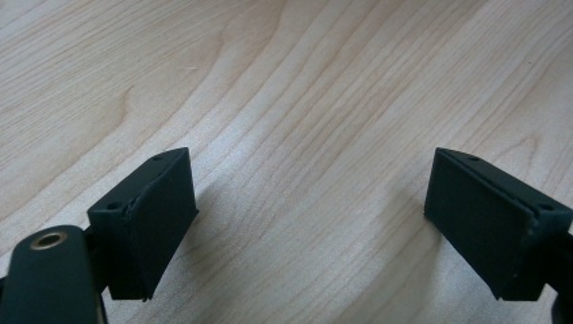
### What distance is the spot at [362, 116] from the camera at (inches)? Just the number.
4.7

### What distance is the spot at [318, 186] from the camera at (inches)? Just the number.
4.2

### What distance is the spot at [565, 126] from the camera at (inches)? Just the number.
4.6

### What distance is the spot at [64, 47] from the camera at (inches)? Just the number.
5.4

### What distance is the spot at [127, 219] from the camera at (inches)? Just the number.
2.4

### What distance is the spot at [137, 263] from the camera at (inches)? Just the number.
2.5

